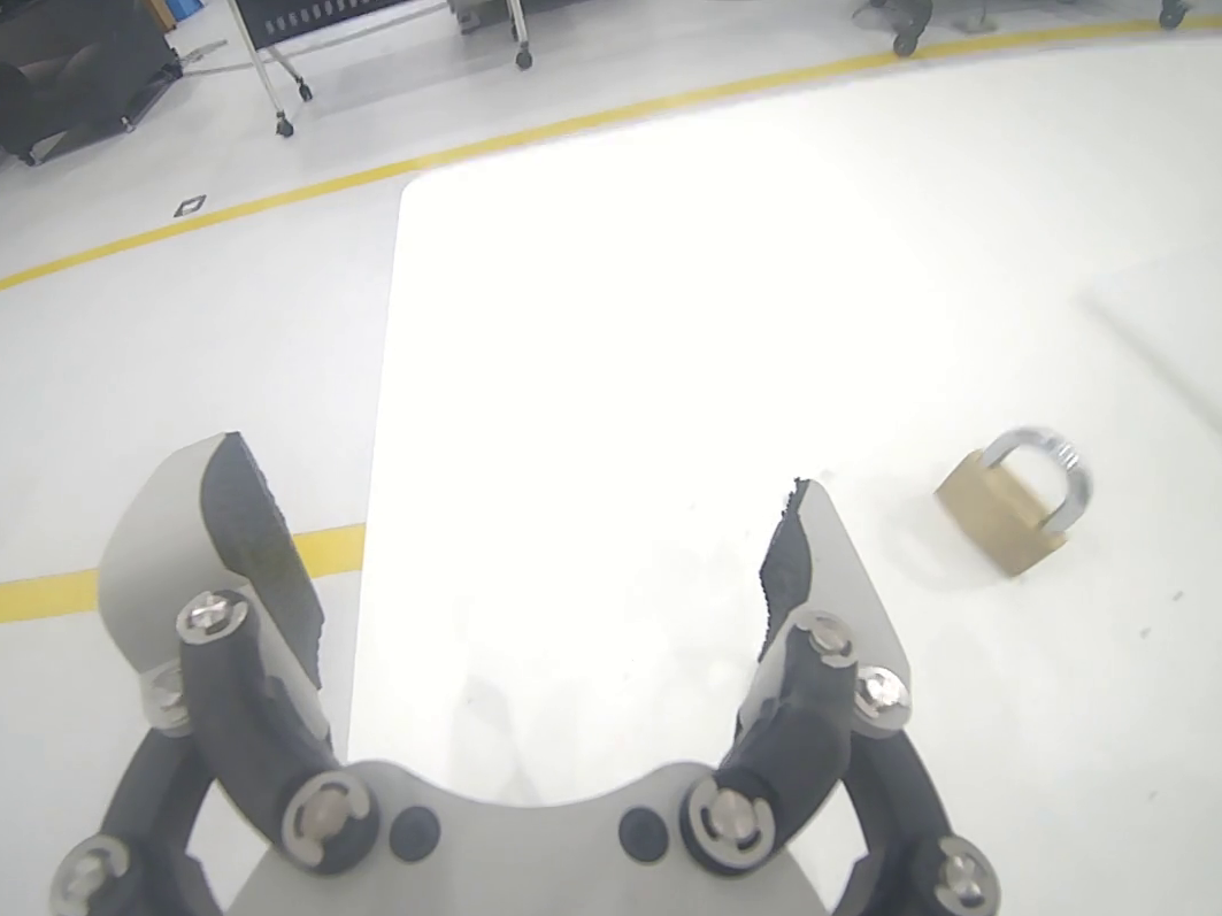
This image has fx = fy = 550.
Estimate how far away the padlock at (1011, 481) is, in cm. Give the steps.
Physical size ≈ 4.1 cm
Edges: (983, 449), (1064, 543)
Size in the image = √((1064 - 983)² + (543 - 449)²) = 124 px
Depth = focal length × physical size / size in the image = 550 × 4.1 / 124 = 18.2 cm
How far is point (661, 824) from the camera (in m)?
0.06
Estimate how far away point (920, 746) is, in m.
0.19
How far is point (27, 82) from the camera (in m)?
2.49
